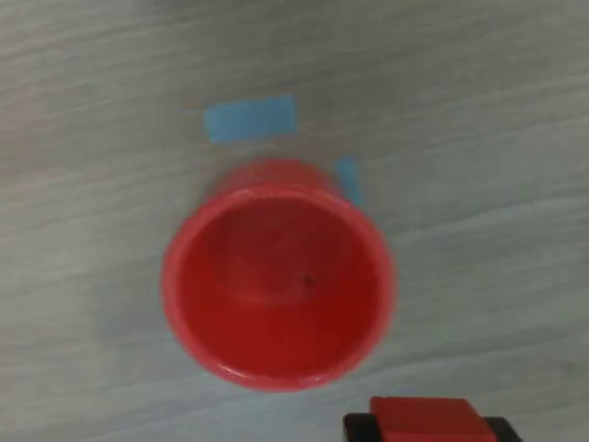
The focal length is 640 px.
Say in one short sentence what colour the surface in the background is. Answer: The surface is greyish-brown with a wood-like grain.
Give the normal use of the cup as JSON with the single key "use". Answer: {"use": "holding drinks"}
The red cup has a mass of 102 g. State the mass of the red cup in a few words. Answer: 102 g
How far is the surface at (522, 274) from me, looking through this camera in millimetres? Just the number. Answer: 344
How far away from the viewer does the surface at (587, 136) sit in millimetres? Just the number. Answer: 321
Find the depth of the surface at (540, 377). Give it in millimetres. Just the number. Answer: 365
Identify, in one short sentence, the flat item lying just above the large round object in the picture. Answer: It is a flat blue strip that looks like a piece of tape.
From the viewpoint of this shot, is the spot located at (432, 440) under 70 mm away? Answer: no
